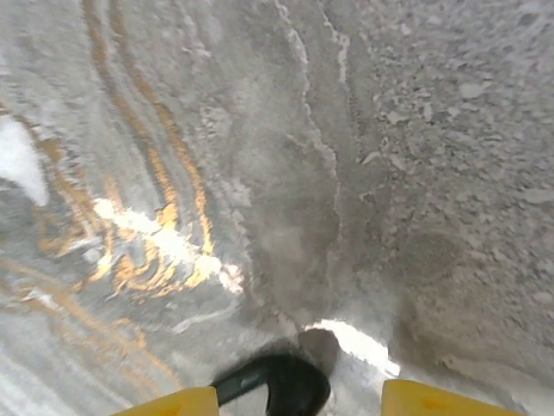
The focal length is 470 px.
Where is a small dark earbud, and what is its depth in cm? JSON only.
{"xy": [299, 387], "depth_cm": 10.6}
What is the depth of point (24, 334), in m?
0.128
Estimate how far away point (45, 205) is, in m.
0.112
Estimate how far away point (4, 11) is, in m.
0.097
